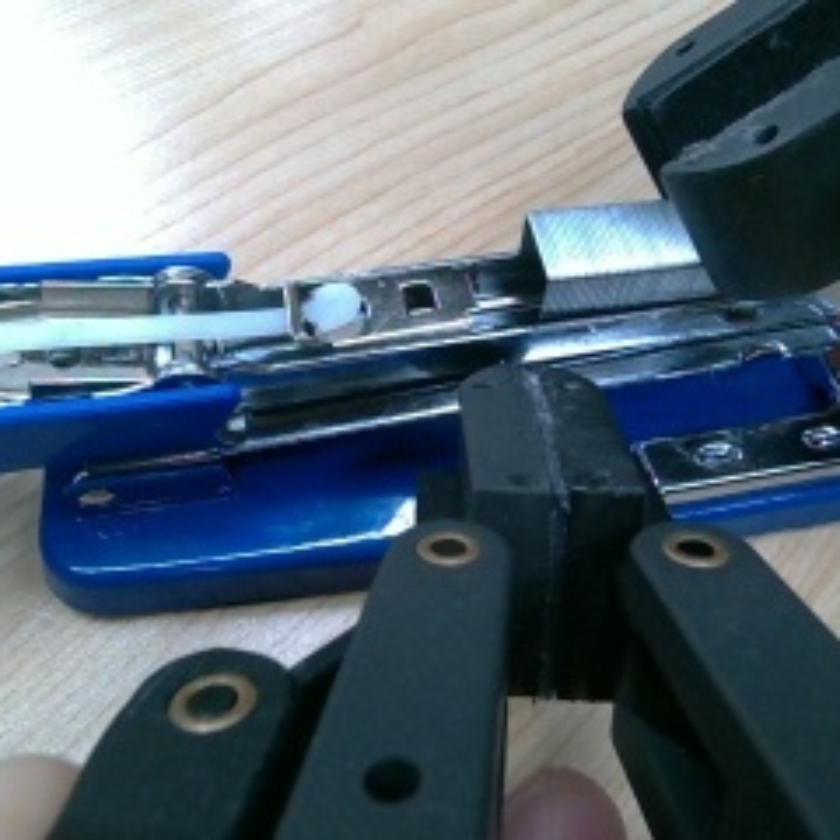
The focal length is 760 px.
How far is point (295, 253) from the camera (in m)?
0.152
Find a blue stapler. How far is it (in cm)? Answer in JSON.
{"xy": [229, 411], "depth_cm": 9.6}
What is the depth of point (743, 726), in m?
0.039
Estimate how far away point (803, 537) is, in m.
0.125
